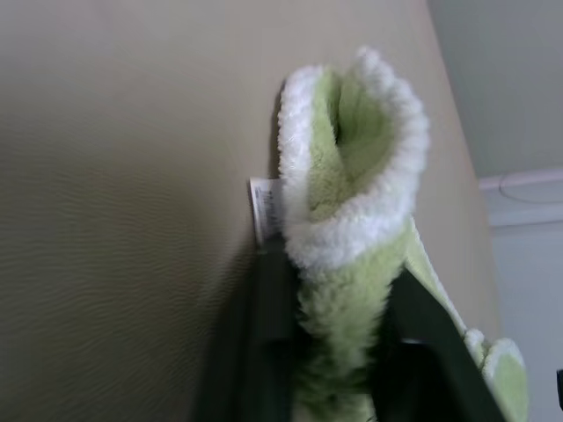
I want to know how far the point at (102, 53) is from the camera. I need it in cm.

~7.2 centimetres

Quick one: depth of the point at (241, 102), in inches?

~3.9 inches

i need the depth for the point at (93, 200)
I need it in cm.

~6.6 centimetres

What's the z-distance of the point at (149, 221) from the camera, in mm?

~73 millimetres

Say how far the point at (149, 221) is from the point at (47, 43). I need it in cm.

~3.8 centimetres

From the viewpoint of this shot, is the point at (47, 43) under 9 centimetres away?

yep

